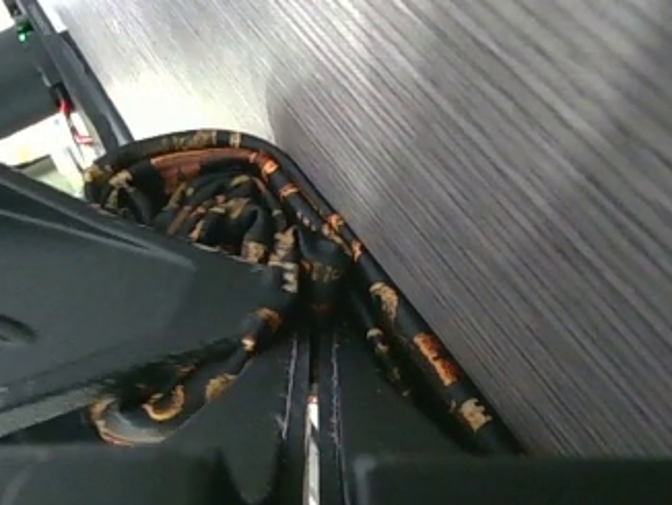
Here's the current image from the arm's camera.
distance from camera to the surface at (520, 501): 3.3 centimetres
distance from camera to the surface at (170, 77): 21.3 centimetres
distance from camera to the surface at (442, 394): 10.9 centimetres
